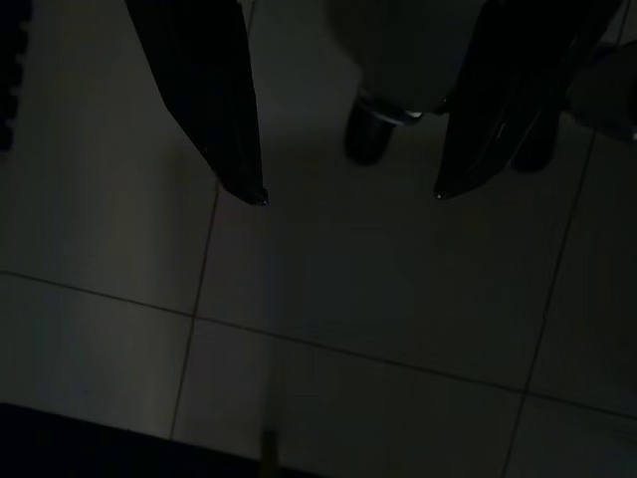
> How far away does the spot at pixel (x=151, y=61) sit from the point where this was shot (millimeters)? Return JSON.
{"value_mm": 68}
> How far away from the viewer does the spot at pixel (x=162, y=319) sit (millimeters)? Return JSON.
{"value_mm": 704}
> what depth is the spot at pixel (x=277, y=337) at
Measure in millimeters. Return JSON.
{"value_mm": 696}
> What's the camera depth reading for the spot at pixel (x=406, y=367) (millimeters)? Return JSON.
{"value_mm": 696}
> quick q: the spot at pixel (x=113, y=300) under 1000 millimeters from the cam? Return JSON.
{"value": true}
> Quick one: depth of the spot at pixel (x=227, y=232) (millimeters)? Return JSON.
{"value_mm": 682}
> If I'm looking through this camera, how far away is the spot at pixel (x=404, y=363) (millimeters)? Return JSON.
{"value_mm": 695}
